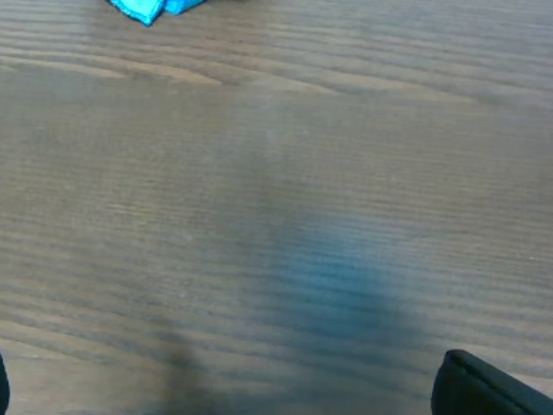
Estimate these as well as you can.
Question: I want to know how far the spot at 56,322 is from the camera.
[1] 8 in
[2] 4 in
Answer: [1] 8 in

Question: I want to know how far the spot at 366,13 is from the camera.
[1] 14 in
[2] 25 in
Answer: [1] 14 in

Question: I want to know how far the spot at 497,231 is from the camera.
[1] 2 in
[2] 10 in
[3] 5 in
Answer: [2] 10 in

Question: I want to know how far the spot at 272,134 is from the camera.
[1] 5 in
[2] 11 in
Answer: [2] 11 in

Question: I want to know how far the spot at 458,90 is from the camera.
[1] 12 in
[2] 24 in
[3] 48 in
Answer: [1] 12 in

